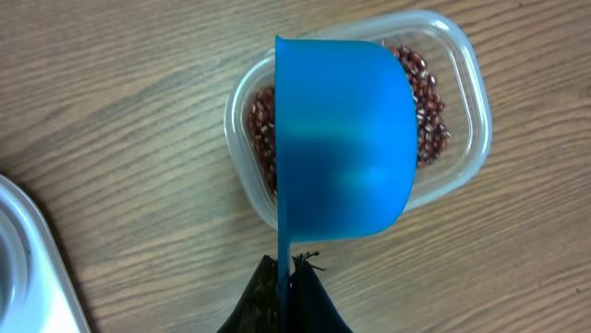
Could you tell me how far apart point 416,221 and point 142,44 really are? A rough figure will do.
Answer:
Approximately 0.27 m.
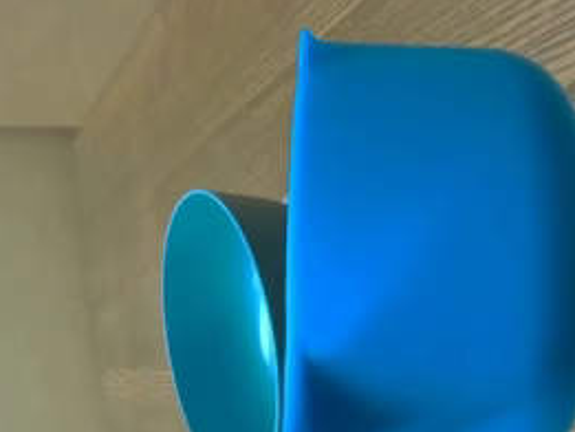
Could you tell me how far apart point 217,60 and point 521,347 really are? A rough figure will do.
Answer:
Approximately 0.56 m.
